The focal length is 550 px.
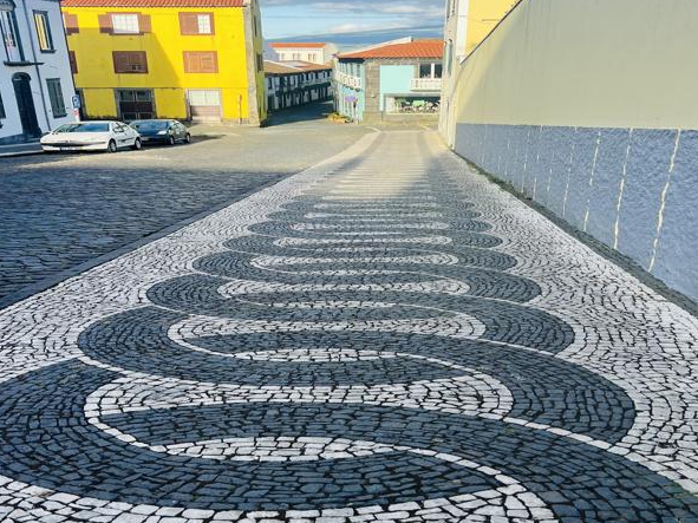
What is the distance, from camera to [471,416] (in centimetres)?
345

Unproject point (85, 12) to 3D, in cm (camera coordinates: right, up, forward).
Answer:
(-2108, 1995, 4181)

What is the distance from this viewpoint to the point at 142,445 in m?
3.06

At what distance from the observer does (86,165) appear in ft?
58.5

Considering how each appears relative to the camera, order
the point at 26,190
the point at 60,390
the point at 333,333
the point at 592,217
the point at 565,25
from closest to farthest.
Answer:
the point at 60,390 → the point at 333,333 → the point at 592,217 → the point at 565,25 → the point at 26,190

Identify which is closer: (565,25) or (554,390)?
(554,390)

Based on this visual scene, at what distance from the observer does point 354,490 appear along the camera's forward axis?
108 inches

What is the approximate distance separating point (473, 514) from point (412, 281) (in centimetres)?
376

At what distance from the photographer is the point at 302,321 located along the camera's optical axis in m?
5.00

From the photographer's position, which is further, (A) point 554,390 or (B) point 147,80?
(B) point 147,80

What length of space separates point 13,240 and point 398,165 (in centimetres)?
1353

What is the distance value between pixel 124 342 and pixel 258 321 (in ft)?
3.85

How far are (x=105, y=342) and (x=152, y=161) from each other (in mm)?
17052

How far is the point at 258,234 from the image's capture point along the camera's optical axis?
8.60 meters

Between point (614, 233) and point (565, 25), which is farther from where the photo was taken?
point (565, 25)

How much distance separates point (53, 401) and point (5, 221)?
709cm

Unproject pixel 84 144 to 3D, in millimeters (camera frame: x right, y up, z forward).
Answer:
(-11055, 4885, 21902)

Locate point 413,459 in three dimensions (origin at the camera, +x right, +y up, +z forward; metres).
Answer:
(0.34, -1.07, 3.00)

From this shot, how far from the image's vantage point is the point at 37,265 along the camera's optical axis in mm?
6754

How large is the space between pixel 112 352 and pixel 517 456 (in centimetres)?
312

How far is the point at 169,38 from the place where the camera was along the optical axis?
42.8 meters

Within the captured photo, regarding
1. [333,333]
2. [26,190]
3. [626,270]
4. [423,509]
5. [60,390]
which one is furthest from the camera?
[26,190]

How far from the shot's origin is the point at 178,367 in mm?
4041
